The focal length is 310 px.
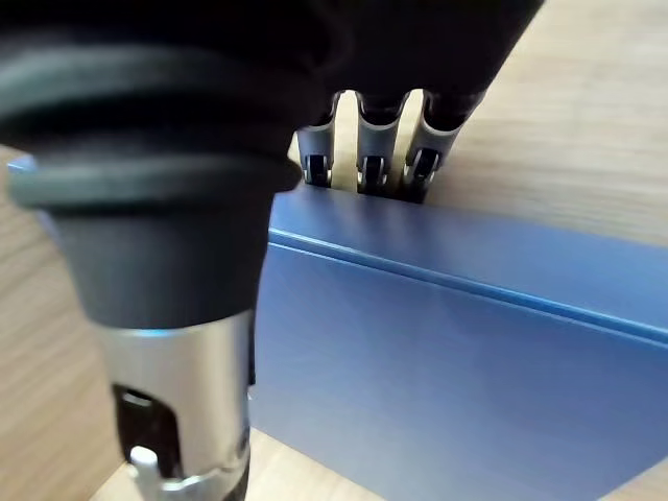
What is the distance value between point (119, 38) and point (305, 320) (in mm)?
112

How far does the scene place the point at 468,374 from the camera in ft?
0.379

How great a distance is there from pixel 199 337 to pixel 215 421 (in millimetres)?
23

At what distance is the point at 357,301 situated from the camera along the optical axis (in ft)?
0.378

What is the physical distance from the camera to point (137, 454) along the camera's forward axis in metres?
0.073

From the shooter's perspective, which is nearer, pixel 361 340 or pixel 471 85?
pixel 471 85

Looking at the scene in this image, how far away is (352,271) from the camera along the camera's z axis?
0.362ft

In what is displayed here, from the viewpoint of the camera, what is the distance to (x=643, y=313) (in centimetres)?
8.5

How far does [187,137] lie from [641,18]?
0.131m

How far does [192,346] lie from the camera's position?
0.207ft

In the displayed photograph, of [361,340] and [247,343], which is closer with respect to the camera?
[247,343]

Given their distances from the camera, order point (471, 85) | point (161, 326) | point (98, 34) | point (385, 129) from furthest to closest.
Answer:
point (385, 129) > point (471, 85) > point (161, 326) > point (98, 34)

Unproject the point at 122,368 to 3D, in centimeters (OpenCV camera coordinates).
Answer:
(-4.2, 2.2, 6.6)

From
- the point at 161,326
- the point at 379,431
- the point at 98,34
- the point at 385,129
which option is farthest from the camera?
the point at 379,431

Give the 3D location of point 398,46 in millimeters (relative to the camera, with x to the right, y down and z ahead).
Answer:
(16, -46, 66)

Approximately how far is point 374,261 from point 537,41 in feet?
0.294

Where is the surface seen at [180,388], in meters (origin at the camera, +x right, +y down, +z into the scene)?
(-0.030, 0.026, 0.065)

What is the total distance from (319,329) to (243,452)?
0.059 m

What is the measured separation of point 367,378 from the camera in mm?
146

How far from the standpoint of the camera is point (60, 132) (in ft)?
0.150

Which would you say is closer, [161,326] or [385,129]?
[161,326]

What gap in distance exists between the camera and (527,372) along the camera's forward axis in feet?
0.338
